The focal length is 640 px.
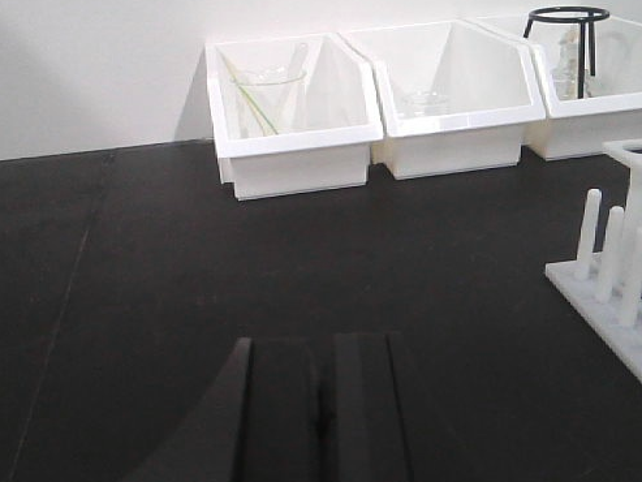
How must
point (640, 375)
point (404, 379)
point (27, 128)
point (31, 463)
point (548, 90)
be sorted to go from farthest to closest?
point (27, 128), point (548, 90), point (640, 375), point (31, 463), point (404, 379)

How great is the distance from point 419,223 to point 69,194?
36.9cm

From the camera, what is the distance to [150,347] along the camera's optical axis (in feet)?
1.420

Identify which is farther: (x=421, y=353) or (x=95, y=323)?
(x=95, y=323)

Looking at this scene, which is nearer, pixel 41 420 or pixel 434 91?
pixel 41 420

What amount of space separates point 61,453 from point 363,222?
315 millimetres

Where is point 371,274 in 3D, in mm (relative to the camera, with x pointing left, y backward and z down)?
(-39, -498, 26)

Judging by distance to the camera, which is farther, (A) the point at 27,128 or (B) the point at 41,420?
(A) the point at 27,128

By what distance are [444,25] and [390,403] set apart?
773 mm

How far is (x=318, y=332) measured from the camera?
43.5 centimetres

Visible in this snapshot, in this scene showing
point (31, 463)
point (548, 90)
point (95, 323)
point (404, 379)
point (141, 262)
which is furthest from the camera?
point (548, 90)

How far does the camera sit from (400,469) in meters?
0.080

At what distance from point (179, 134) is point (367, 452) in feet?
2.545

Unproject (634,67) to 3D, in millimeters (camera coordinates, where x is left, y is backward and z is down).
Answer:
(-345, -709, -191)

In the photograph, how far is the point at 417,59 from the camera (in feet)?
2.634

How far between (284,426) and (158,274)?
44.7cm

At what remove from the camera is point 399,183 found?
0.649 metres

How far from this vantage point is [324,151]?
2.024 feet

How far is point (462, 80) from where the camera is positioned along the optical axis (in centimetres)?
77.4

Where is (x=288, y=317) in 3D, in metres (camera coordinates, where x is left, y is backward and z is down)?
(0.023, -0.455, 0.054)

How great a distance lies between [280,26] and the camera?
774 millimetres

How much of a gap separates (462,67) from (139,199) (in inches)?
16.18

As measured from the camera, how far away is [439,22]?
2.607ft
